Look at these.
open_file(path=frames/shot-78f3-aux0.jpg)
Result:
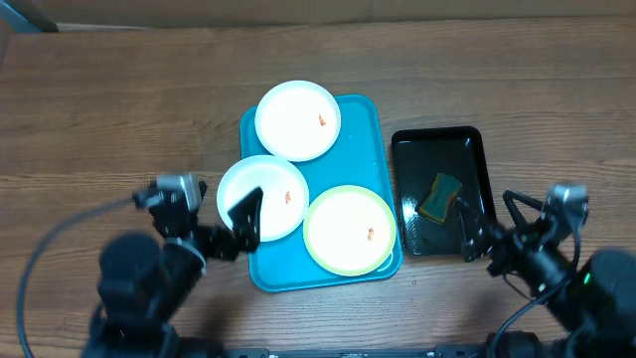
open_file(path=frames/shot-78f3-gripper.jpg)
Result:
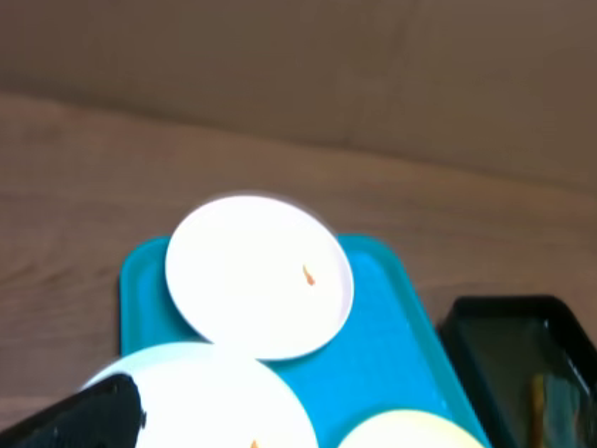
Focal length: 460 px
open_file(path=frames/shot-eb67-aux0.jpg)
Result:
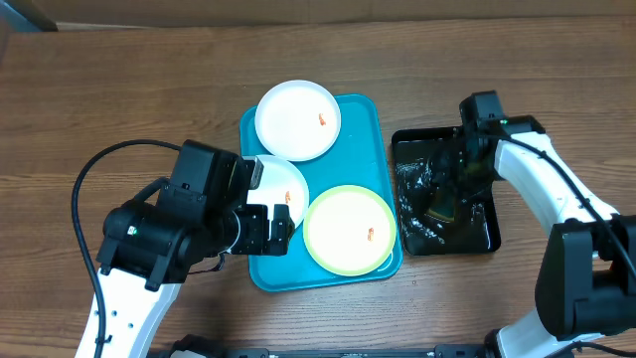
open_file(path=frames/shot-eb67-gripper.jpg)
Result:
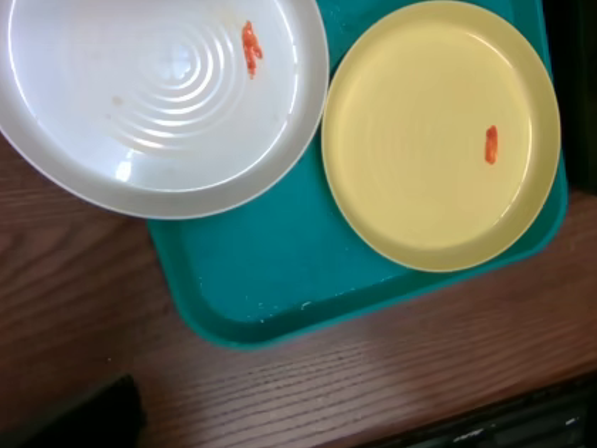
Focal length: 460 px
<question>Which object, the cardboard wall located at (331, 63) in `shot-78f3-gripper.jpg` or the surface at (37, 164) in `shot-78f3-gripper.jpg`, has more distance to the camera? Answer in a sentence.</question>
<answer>Between the surface at (37, 164) in `shot-78f3-gripper.jpg` and the cardboard wall located at (331, 63) in `shot-78f3-gripper.jpg`, the one that lies farther from the camera is the cardboard wall located at (331, 63) in `shot-78f3-gripper.jpg`.</answer>
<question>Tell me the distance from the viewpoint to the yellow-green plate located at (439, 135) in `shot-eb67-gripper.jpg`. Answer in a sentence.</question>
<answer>The distance between the lens and the yellow-green plate located at (439, 135) in `shot-eb67-gripper.jpg` is 32.9 centimetres.</answer>
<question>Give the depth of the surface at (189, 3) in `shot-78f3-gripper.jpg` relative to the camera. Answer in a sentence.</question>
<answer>The range from the camera to the surface at (189, 3) in `shot-78f3-gripper.jpg` is 53.6 centimetres.</answer>
